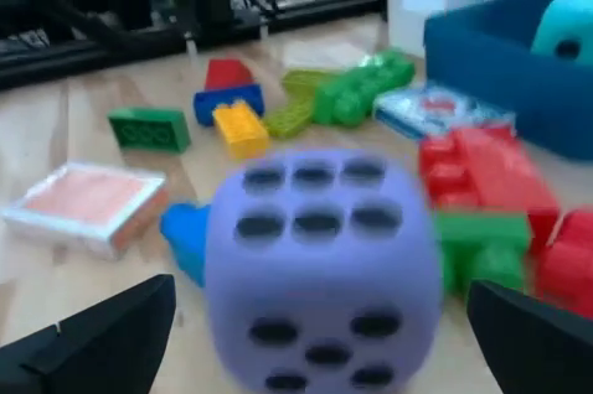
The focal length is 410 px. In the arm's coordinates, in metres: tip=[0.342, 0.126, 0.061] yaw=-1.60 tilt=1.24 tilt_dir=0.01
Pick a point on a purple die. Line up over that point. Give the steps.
Purple die: pixel (316, 273)
Where the gripper would land: (325, 292)
Offset right in the picture ≈ -0.002 m
Offset up in the picture ≈ 0.000 m
Picture right, in the arm's axes = (cos(yaw), sin(yaw)) = (cos(-1.60), sin(-1.60)) = (-0.029, -1.000)
Picture up, in the arm's axes = (-sin(yaw), cos(yaw)) = (1.000, -0.029)
Move = offset right · picture right + offset up · picture up = -0.002 · (-0.029, -1.000) + 0.000 · (1.000, -0.029) = (0.000, 0.002) m
Goal = tip + move = (0.342, 0.126) + (0.000, 0.002) = (0.342, 0.128) m
Length of the move = √(0.000² + 0.002²) = 0.002 m
Lined up before the move (within 0.02 m)? 0.002 < 0.02, so yes
